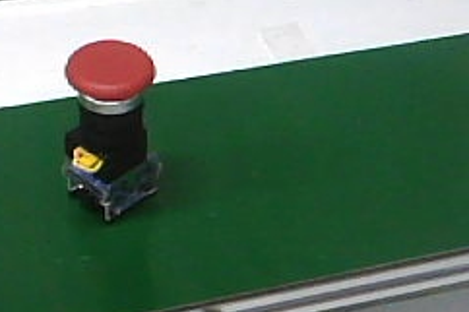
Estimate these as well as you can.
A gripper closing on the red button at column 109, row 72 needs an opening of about 0.036 meters.
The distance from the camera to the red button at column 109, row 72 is 0.388 meters.
